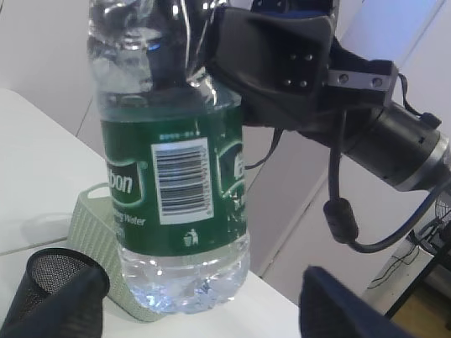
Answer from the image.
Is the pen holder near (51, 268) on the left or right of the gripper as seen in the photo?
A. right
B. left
B
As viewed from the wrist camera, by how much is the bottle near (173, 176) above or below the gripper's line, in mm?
up 18 mm
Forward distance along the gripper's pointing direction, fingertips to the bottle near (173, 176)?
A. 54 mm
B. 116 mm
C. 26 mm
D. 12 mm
A
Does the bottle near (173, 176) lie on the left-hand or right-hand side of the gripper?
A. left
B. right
A
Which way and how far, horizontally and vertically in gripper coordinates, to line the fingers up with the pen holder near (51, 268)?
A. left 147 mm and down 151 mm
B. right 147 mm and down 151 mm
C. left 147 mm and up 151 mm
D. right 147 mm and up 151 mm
A
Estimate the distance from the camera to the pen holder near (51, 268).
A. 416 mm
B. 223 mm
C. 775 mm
A
